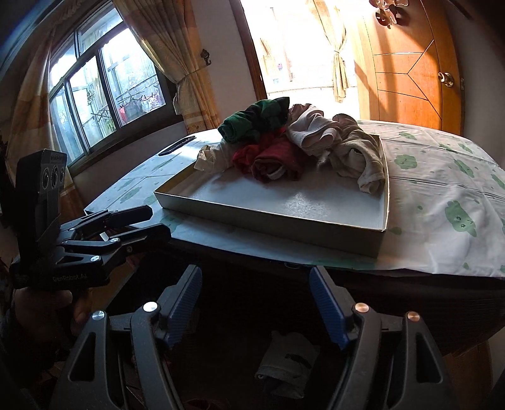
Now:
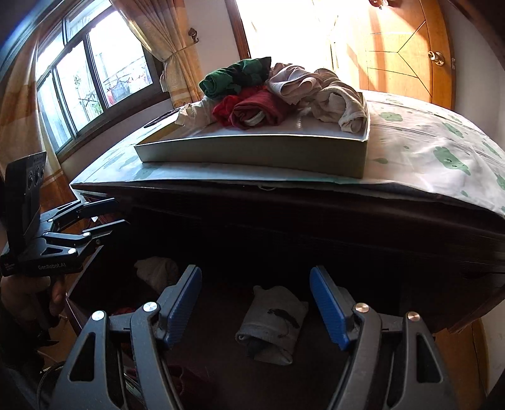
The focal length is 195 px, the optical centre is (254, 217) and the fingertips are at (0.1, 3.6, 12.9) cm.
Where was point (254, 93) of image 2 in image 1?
[273, 140]
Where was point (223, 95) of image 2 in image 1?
[242, 142]
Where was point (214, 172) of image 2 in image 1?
[240, 241]
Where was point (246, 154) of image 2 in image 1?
[272, 227]
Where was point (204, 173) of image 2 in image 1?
[230, 242]
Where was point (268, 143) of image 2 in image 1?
[292, 221]
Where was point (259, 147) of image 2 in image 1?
[285, 224]
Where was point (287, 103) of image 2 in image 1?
[307, 154]
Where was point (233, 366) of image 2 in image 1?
[251, 399]
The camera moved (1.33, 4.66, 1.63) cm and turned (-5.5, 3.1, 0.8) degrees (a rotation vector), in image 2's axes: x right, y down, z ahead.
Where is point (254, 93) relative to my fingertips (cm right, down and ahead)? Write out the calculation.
Same point in image 1: (273, 140)
Lens distortion: too large to triangulate
Depth by eye ≈ 25.8 cm
Right of the camera ≈ -0.1 cm
Down from the camera ≈ -19.4 cm
Offset = (right, down, depth) − fingertips = (-0.1, -19.4, 25.8) − (0.1, 3.6, 12.9) = (-0.2, -23.0, 12.9) cm
Would closing now pinch that exact spot? no
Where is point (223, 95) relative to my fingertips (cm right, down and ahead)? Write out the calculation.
Same point in image 1: (242, 142)
Lens distortion: too large to triangulate
Depth by eye ≈ 25.9 cm
Right of the camera ≈ -4.9 cm
Down from the camera ≈ -19.2 cm
Offset = (right, down, depth) − fingertips = (-4.9, -19.2, 25.9) − (0.1, 3.6, 12.9) = (-5.0, -22.8, 13.0) cm
Would closing now pinch that exact spot? no
